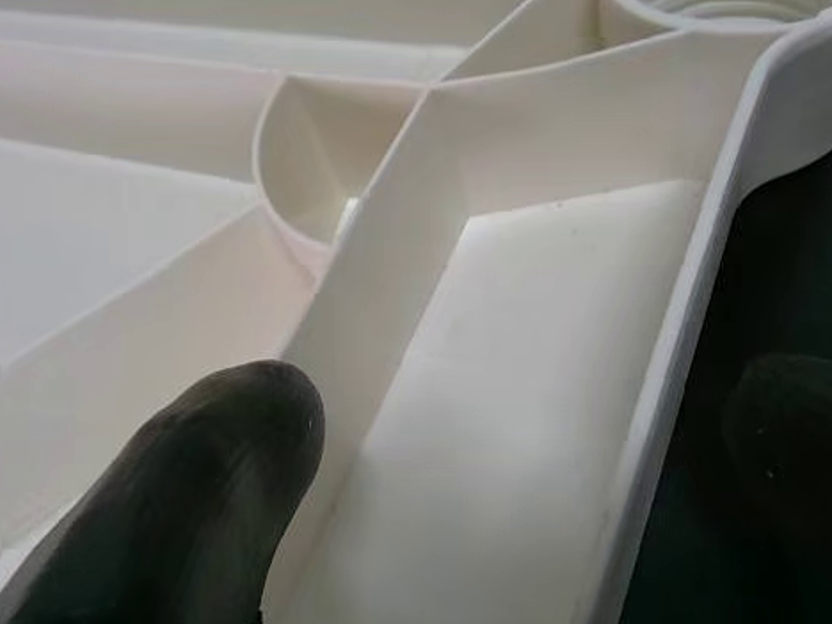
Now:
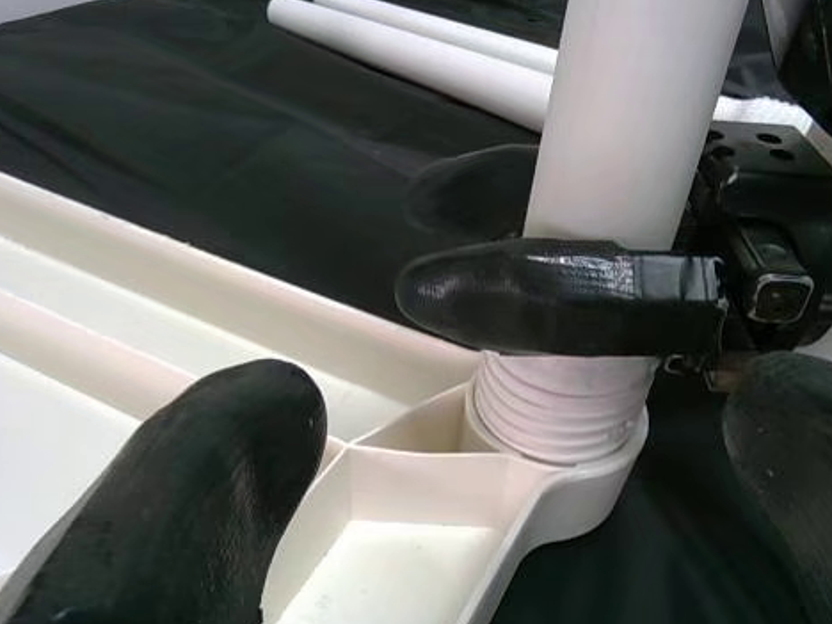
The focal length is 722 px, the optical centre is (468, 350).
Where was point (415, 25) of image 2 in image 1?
out of view
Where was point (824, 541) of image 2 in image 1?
on the gripper
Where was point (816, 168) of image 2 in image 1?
out of view
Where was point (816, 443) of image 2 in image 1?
on the gripper
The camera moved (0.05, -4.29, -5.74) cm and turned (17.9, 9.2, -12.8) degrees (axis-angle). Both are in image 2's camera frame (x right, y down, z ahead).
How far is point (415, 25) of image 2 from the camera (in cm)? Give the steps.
Match in image 1: out of view, so can't triangulate
Depth ≈ 45.9 cm
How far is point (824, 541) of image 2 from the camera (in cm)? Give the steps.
Match in image 1: it moves with the camera, so can't triangulate
Depth ≈ 8.0 cm
